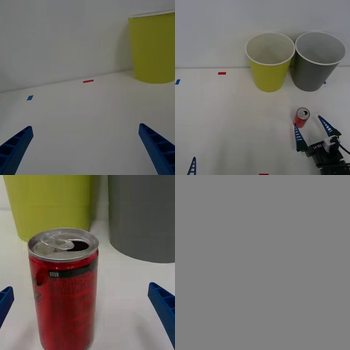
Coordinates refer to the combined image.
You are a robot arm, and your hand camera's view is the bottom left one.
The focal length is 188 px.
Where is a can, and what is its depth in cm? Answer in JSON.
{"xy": [64, 293], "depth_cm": 12.7}
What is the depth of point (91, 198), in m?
0.383
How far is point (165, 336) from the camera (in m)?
0.182
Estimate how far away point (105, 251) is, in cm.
33.7
